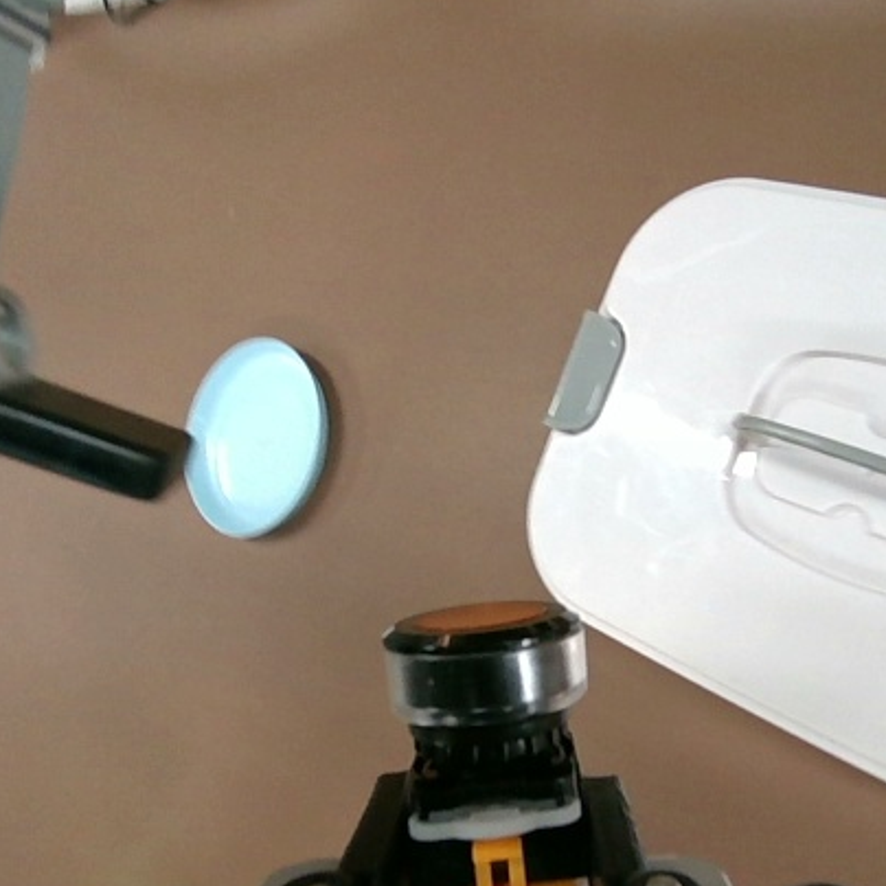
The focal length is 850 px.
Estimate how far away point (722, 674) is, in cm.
39.1
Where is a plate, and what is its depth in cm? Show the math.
Location: (257, 419)
Endpoints: (252, 536), (261, 339)
Size in pixels = sqrt((261 - 252)^2 + (536 - 339)^2) = 197 px
Physical size: about 18.4 cm
Distance = focal length * physical size / size in pixels = 850 * 18.4 / 197 = 79.4 cm
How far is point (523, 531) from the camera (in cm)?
63.2
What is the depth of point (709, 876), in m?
0.126
